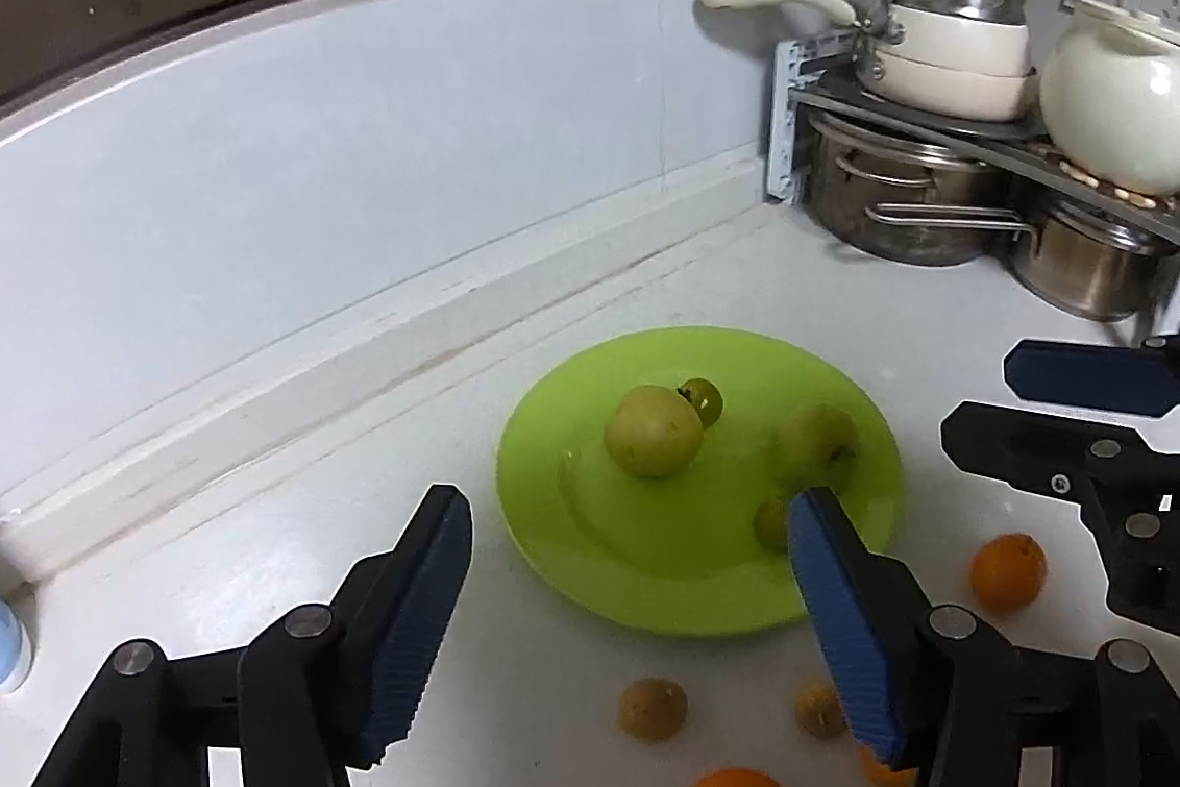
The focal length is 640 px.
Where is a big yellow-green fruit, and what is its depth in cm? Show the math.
Pixel: (654, 432)
Edge pixels: (626, 472), (682, 397)
Apparent span = √((682 - 626)² + (472 - 397)²) = 94 px
True span ≈ 4.9 cm
Depth = focal length · true span / apparent span = 640 · 4.9 / 94 = 33.4 cm
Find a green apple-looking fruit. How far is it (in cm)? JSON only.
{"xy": [814, 445], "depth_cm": 30.9}
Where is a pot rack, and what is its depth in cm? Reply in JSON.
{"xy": [997, 149], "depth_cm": 43.1}
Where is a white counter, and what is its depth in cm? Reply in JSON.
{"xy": [272, 564], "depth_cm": 30.3}
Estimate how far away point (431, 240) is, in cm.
41.6
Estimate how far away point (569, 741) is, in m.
0.233
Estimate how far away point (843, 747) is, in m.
0.222
